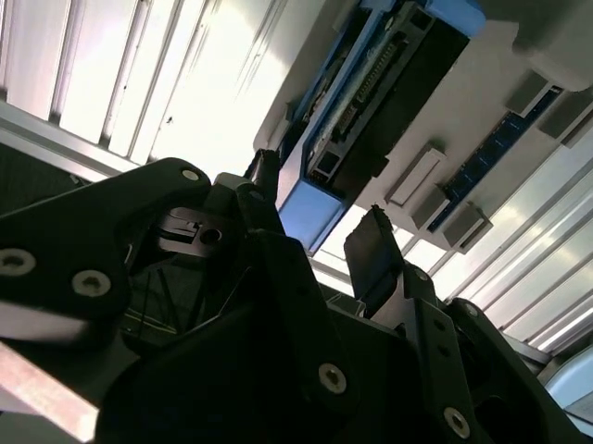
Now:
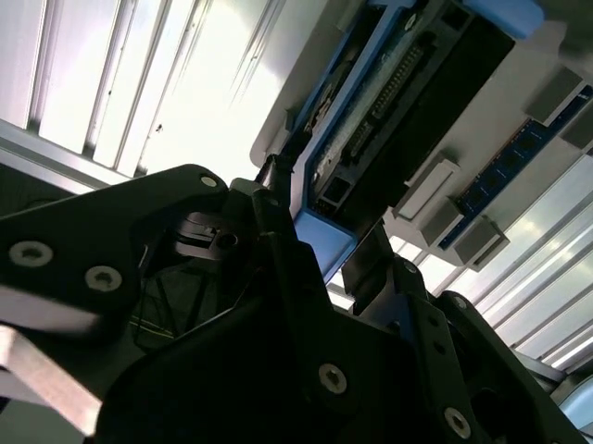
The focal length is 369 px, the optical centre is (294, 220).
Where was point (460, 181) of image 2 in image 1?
[447, 170]
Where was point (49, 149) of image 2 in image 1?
[69, 139]
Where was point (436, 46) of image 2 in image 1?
[407, 43]
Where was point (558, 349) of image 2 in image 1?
[543, 331]
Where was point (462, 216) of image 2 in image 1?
[449, 201]
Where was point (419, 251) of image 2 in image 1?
[411, 236]
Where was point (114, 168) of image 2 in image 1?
[127, 157]
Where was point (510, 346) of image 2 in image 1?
[497, 329]
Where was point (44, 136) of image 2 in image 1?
[64, 127]
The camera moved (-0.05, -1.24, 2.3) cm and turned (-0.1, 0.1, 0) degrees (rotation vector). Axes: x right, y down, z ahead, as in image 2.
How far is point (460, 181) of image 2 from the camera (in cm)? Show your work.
Match in image 1: (447, 170)
Lens distortion: small
With the camera's turn undone = (447, 170) rotated by (0.1, -0.1, 0) degrees = (446, 169)
Shift in x = 446 - 460 = -14 px
Pixels from centre = 446 - 294 = 152 px
Depth = (focal length * move right - pixels from centre * move ahead) / shift = (369 * (-0.05) - 152 * 2.3) / (-14) = (-18.45 - 349.6) / (-14) = -368.05 / (-14) = 26.3 cm
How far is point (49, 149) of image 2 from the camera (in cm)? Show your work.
Match in image 1: (69, 139)
Lens distortion: small
With the camera's turn undone = (69, 139) rotated by (0.1, -0.1, 0) degrees = (68, 138)
Shift in x = 68 - 49 = 19 px
Pixels from centre = 68 - 294 = -226 px
Depth = (focal length * move right - pixels from centre * move ahead) / shift = (369 * (-0.05) - (-226) * 2.3) / 19 = (-18.45 - (-519.8)) / 19 = 501.35 / 19 = 26.4 cm
